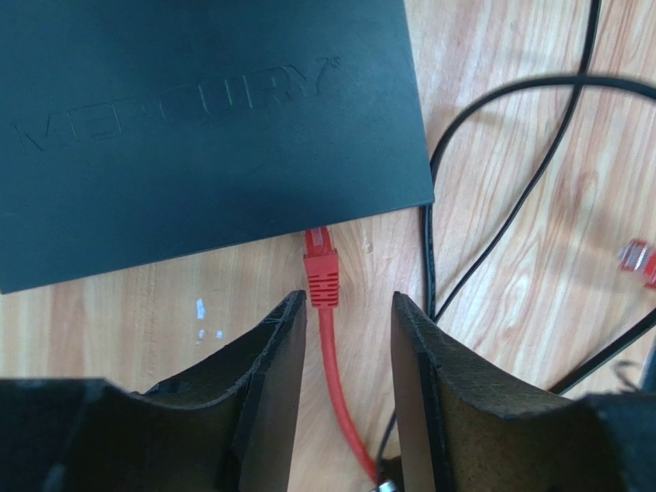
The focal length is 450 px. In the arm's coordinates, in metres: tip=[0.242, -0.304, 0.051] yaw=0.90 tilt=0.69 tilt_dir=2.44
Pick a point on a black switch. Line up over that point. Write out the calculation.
Black switch: pixel (173, 123)
Going straight down, the gripper lands at: (346, 276)
Offset right in the picture ≈ -0.058 m
Offset up in the picture ≈ 0.061 m
Picture right, in the arm's axes = (cos(yaw), sin(yaw)) = (cos(0.90), sin(0.90)) = (0.622, 0.783)
Picture up, in the arm's axes = (-sin(yaw), cos(yaw)) = (-0.783, 0.622)
Move = offset right × picture right + offset up × picture up = -0.058 × (0.622, 0.783) + 0.061 × (-0.783, 0.622) = (-0.084, -0.007) m
Target = tip + move = (0.242, -0.304) + (-0.084, -0.007) = (0.158, -0.311) m
Length of the move = √((-0.084)² + (-0.007)²) = 0.084 m
Lined up before the move (within 0.02 m)? 0.084 ≥ 0.02, so no
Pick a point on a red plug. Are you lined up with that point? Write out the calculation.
Red plug: pixel (320, 268)
Going straight down, the gripper lands at: (346, 276)
Offset right in the picture ≈ -0.010 m
Offset up in the picture ≈ 0.008 m
Picture right, in the arm's axes = (cos(yaw), sin(yaw)) = (cos(0.90), sin(0.90)) = (0.622, 0.783)
Picture up, in the arm's axes = (-sin(yaw), cos(yaw)) = (-0.783, 0.622)
Move = offset right × picture right + offset up × picture up = -0.010 × (0.622, 0.783) + 0.008 × (-0.783, 0.622) = (-0.012, -0.003) m
Target = tip + move = (0.242, -0.304) + (-0.012, -0.003) = (0.230, -0.307) m
Length of the move = √((-0.012)² + (-0.003)²) = 0.012 m
Lined up (within 0.02 m)? 0.012 < 0.02, so yes
